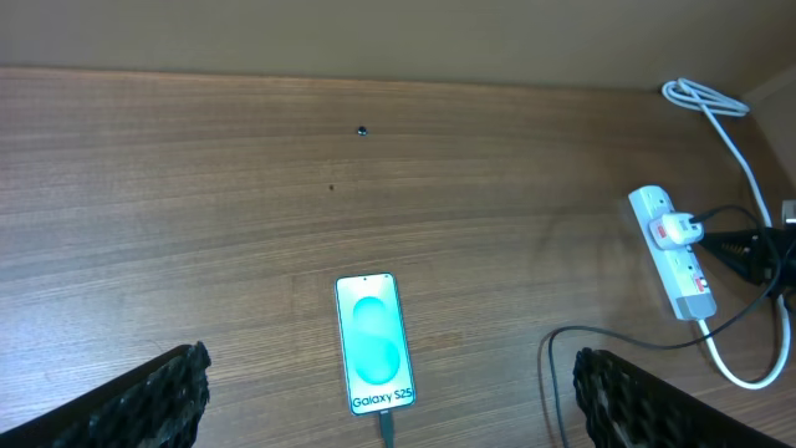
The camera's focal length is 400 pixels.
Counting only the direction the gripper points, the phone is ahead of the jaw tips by 251 millimetres.
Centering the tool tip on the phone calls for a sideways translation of 23 millimetres left.
